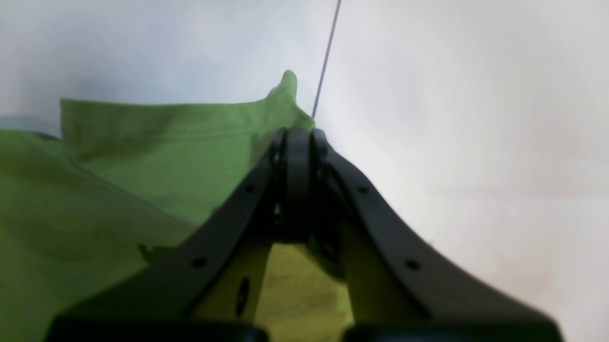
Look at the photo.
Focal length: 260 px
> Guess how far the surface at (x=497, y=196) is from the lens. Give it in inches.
Estimated at 6.5 in.
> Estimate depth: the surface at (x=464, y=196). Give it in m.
I'd estimate 0.164 m.
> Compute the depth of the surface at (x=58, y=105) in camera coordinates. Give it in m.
Maybe 0.143 m.
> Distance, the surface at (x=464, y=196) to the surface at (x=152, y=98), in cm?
About 19.5 cm.
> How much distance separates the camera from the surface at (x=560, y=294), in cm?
The surface at (x=560, y=294) sits about 18.2 cm away.
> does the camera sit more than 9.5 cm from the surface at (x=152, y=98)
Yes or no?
yes
